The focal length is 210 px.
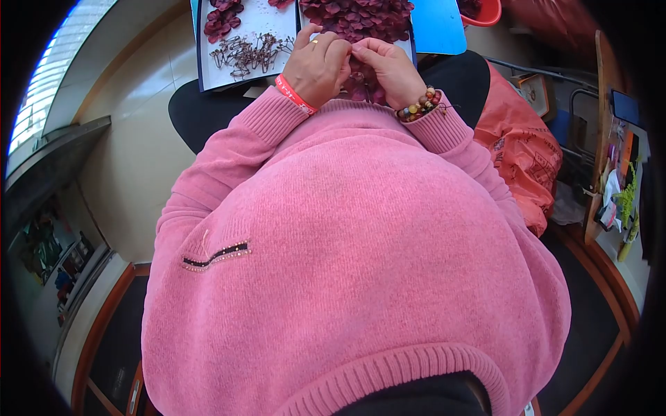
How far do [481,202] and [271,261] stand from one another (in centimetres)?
15.8

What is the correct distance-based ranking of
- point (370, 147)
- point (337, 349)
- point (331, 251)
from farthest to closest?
point (370, 147), point (331, 251), point (337, 349)

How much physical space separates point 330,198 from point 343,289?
58mm

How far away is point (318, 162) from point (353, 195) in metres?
0.04

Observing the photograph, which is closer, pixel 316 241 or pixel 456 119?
pixel 316 241

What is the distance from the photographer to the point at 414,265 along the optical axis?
12.2 cm

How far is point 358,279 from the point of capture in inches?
4.37

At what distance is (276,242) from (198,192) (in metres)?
0.17

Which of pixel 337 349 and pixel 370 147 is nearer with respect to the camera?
pixel 337 349

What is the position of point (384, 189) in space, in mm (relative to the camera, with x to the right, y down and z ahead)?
(36, -15, 140)

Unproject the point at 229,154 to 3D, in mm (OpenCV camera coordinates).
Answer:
(-121, -67, 226)

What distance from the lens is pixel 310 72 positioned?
193 mm

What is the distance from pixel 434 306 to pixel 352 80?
10.57 inches

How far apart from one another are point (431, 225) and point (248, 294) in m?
0.12

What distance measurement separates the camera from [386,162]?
6.09 inches

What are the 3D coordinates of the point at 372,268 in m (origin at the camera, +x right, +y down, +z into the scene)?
(0.023, 0.031, 0.113)

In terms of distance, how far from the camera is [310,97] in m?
0.23

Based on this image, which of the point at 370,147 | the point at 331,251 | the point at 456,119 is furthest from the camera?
the point at 456,119

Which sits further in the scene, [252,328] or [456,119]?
[456,119]

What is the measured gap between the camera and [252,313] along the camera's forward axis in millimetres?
105

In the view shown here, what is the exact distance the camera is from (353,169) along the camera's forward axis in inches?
5.96

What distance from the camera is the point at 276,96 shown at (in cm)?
22.1

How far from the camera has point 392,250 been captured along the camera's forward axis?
11.8 cm
